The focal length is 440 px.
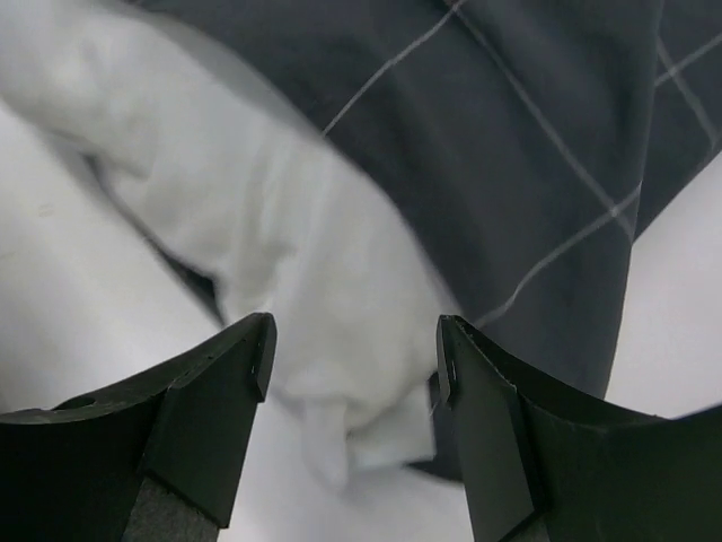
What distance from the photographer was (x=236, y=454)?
0.386 ft

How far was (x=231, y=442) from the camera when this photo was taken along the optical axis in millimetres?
114

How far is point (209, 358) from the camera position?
10.3 cm

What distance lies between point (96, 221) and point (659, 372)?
0.446 metres

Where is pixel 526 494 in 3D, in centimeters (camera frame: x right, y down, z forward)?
(2.5, 3.5, 6.9)

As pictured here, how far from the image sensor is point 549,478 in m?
0.061

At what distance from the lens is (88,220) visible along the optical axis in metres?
0.311

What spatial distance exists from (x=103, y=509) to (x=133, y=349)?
10.63 inches

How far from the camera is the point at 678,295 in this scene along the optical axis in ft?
1.204

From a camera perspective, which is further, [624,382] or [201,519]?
[624,382]

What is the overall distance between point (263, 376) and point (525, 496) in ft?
0.313

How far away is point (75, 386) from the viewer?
295 mm

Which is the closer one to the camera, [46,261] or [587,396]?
[587,396]

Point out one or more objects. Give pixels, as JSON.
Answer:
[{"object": "pillowcase", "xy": [530, 136]}]

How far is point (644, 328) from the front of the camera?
0.358 m

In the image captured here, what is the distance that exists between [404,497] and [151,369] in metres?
0.269

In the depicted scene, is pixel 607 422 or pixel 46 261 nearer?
pixel 607 422

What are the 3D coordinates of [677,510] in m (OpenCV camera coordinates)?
(0.029, 0.022, 0.041)
